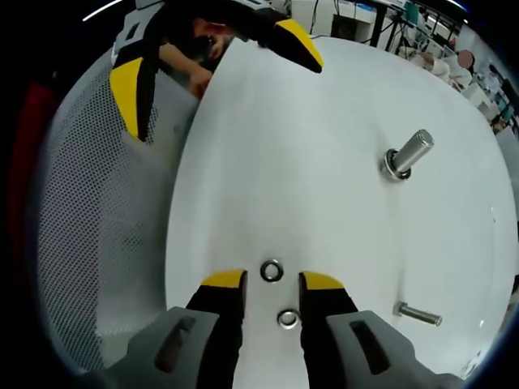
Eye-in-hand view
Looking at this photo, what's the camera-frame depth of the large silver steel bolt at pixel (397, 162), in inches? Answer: Roughly 5.0in from the viewpoint.
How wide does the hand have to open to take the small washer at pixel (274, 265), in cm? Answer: Looks like 1.9cm.
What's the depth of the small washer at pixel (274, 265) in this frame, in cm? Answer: I'd estimate 13.4cm.
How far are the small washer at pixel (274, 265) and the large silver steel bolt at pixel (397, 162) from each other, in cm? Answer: I get 14.8cm.
